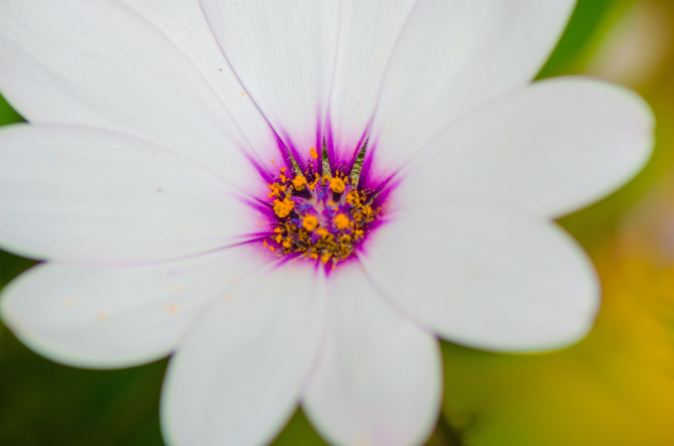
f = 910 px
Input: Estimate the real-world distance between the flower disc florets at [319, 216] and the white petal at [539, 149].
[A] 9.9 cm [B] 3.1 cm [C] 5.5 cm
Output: B
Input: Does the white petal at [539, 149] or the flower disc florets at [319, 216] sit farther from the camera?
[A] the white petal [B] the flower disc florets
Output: B
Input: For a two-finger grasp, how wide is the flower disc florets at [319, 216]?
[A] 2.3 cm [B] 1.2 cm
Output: B
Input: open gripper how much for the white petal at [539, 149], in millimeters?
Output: 12 mm
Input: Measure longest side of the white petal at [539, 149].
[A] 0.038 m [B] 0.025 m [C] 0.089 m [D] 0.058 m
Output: B
